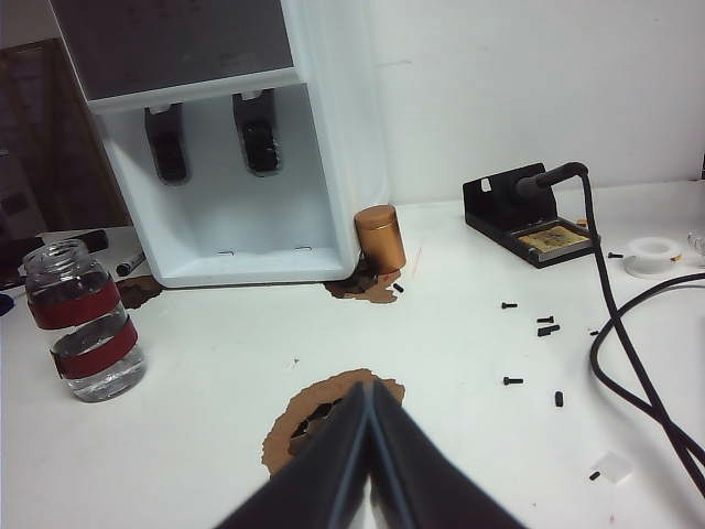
Point to a copper cylinder. Answer: (378, 239)
How far does the camera sit from point (301, 433)? Answer: The distance between the camera and point (301, 433) comes out to 0.358 metres.
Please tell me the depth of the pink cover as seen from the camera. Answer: I'd need a view that shows the pink cover, and this one doesn't.
What's the camera depth reading for point (93, 172)? Answer: The camera sees point (93, 172) at a depth of 2.087 metres.
